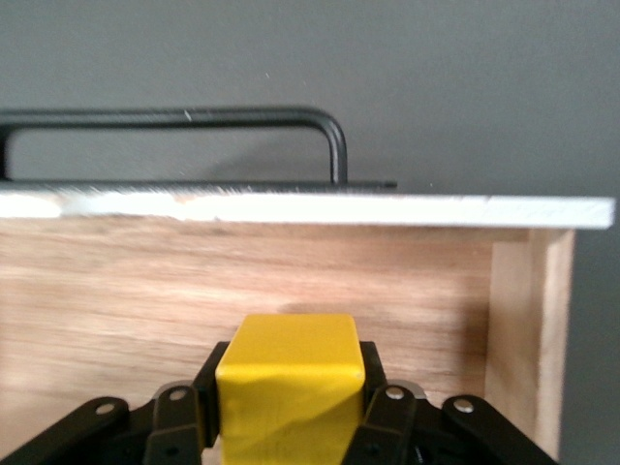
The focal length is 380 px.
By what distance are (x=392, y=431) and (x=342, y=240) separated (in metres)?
0.113

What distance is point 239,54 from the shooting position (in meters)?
0.282

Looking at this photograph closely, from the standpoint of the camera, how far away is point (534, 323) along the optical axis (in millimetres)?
165

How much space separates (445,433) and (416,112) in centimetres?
23.5

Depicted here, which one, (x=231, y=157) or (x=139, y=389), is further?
(x=231, y=157)

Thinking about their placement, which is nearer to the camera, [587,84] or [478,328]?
[478,328]

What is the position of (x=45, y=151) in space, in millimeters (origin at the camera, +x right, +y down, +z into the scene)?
(-217, -67, 302)

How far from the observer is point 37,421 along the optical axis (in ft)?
0.750

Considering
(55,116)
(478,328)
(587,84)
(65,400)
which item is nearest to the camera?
(55,116)

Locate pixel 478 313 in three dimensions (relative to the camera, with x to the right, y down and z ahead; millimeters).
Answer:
(89, 43, 201)

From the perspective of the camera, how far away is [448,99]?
0.279 metres

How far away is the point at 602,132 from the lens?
10.92 inches

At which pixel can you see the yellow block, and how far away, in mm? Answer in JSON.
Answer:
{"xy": [290, 383], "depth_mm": 124}

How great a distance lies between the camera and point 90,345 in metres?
0.218

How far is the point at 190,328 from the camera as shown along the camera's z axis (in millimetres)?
211

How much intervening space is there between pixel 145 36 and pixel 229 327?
0.759 ft

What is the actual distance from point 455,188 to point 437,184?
0.048ft

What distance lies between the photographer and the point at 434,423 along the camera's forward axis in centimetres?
10.8
